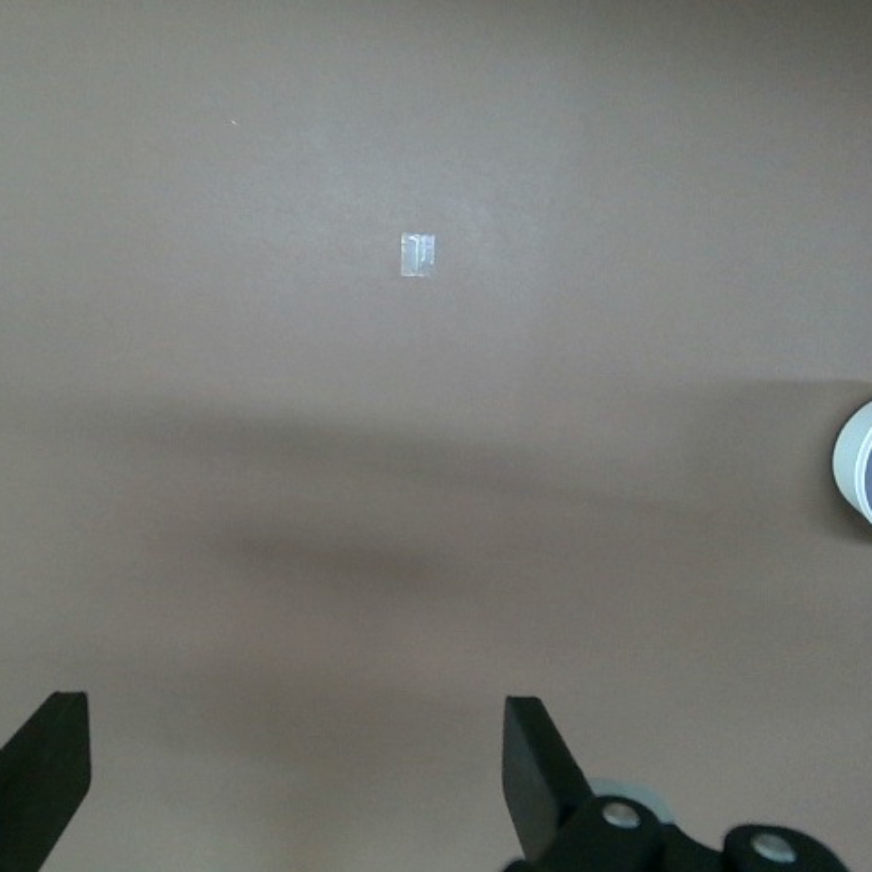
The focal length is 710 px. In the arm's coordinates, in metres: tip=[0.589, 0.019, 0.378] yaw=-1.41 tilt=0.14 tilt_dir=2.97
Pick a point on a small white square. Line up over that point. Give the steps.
Small white square: at (416, 244)
Where the gripper would land: (352, 414)
Offset right in the picture ≈ 0.050 m
Offset up in the picture ≈ 0.126 m
Picture right, in the arm's axes = (cos(yaw), sin(yaw)) = (cos(-1.41), sin(-1.41)) = (0.160, -0.987)
Picture up, in the arm's axes = (-sin(yaw), cos(yaw)) = (0.987, 0.160)
Move = offset right × picture right + offset up × picture up = 0.050 × (0.160, -0.987) + 0.126 × (0.987, 0.160) = (0.132, -0.029) m
Target = tip + move = (0.589, 0.019) + (0.132, -0.029) = (0.721, -0.010) m
Distance to move = √(0.132² + (-0.029)²) = 0.135 m
Lined up before moving (within 0.02 m)? 0.135 ≥ 0.02, so no
